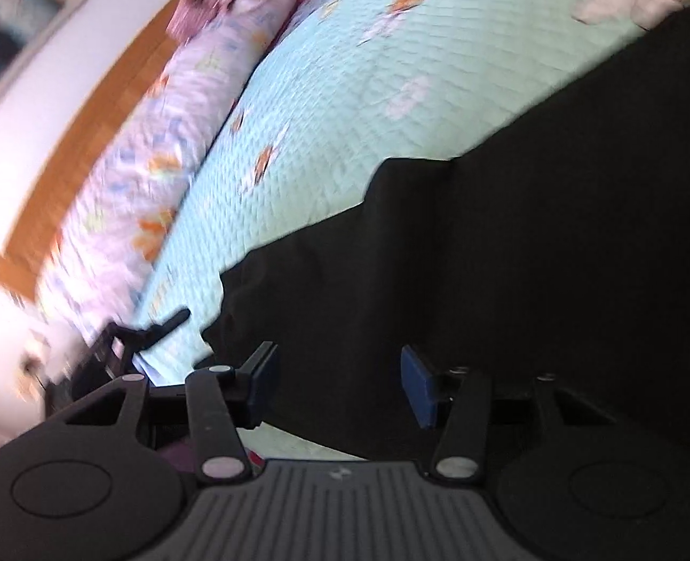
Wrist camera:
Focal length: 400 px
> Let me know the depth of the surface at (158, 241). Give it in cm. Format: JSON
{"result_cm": 94.7}
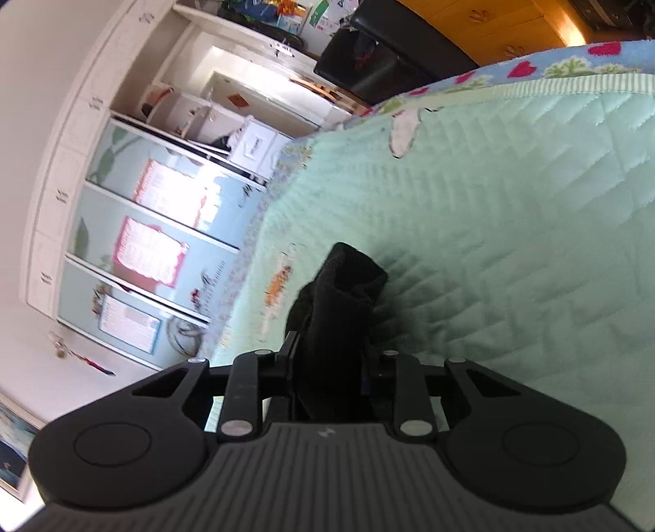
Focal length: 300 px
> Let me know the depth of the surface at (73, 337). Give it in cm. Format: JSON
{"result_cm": 213.1}
